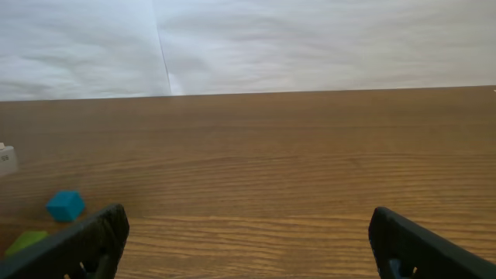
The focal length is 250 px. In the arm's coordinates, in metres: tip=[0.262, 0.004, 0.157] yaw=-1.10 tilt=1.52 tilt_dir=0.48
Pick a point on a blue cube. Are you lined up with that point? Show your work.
Blue cube: at (66, 204)
Where the gripper would land if lowered straight down: below the picture
Offset right in the picture ~ -0.234 m
Offset up in the picture ~ 0.151 m
Picture right, in the arm's axes = (cos(yaw), sin(yaw)) = (cos(-1.10), sin(-1.10)) = (0.454, -0.891)
Picture up, in the arm's axes = (-sin(yaw), cos(yaw)) = (0.891, 0.454)
Move = offset right * picture right + offset up * picture up = -0.234 * (0.454, -0.891) + 0.151 * (0.891, 0.454) = (0.028, 0.277) m
Goal = tip + move = (0.262, 0.004) + (0.028, 0.277) = (0.290, 0.281) m
Distance to move = sqrt(0.028**2 + 0.277**2) = 0.278 m
Lined up (within 0.02 m)? 0.278 >= 0.02, so no
